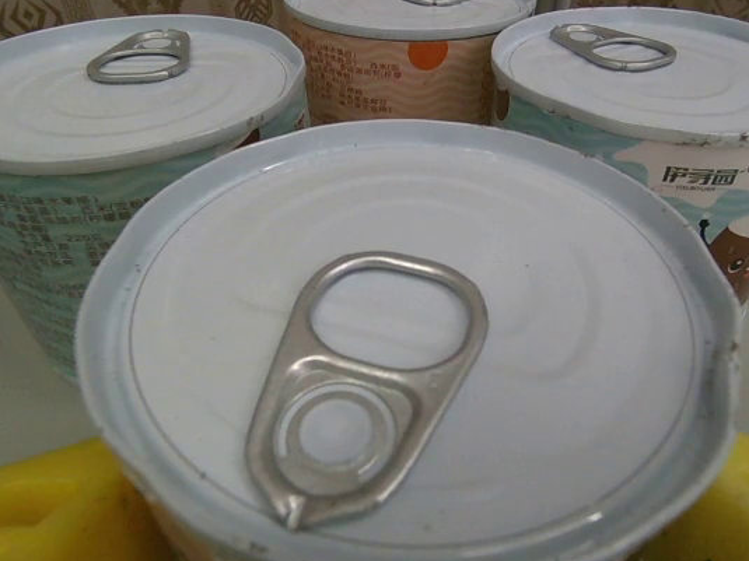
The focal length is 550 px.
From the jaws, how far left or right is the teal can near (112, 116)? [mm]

About 54 mm to the left.

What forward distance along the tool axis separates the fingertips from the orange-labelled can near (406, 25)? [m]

Around 0.084 m to go.

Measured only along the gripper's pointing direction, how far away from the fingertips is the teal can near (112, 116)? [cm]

Estimated 3.0 cm.

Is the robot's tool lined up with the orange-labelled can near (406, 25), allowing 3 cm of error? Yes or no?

no

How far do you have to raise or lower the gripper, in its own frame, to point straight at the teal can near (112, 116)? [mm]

Shift 49 mm up.

